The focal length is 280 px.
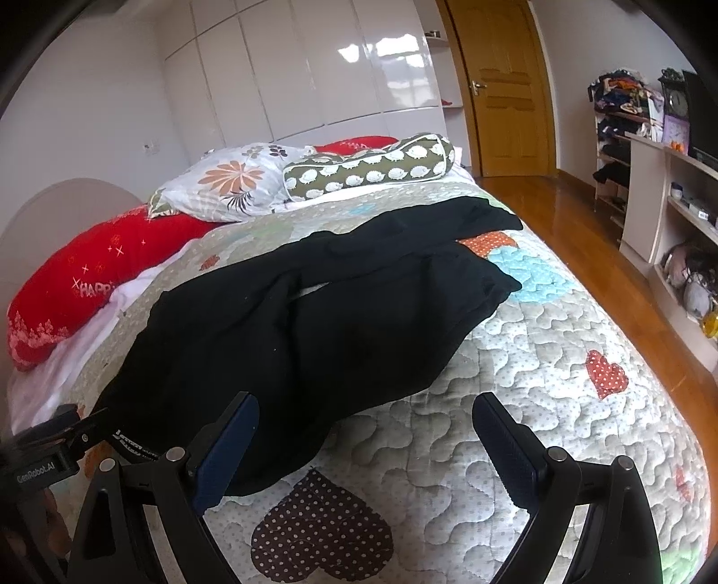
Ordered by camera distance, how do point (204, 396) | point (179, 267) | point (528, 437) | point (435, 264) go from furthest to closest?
point (179, 267) > point (435, 264) > point (204, 396) > point (528, 437)

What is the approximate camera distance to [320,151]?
0.842 metres

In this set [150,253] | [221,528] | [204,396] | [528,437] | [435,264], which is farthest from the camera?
[150,253]

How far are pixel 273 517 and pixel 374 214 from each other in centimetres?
42.7

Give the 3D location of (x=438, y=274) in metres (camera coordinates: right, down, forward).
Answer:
(0.065, -0.037, 0.223)

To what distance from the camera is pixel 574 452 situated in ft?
0.351

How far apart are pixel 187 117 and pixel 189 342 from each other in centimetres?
250.9

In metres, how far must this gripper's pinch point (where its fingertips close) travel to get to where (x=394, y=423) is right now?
0.044

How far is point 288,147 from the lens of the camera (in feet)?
2.551

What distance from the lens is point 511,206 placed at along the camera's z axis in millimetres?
1620

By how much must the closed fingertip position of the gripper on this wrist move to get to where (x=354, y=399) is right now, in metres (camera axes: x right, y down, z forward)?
(-0.005, 0.011, 0.030)

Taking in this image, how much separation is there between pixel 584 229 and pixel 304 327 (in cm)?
183.9

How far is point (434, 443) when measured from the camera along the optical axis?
142mm

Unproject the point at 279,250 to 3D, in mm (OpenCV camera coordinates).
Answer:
(-94, -79, 306)

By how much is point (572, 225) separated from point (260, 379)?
1.907 meters

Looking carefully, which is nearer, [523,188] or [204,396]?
[204,396]

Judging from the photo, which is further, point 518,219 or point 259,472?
point 518,219

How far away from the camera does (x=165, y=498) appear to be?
0.045 m

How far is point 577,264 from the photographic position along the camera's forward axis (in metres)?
1.020

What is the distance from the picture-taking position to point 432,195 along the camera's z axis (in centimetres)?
44.7

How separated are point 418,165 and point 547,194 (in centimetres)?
199.5

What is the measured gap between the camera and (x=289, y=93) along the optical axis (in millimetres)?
1489

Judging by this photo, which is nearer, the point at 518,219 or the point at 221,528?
the point at 221,528

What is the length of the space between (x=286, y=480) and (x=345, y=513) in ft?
0.141

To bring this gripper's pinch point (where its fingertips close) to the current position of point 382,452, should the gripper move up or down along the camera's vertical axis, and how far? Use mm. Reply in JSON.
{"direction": "down", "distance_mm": 40}

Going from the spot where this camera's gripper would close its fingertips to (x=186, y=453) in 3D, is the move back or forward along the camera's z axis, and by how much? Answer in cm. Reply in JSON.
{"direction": "back", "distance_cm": 6.5}

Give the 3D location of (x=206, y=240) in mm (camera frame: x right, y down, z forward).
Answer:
(-396, -202, 615)
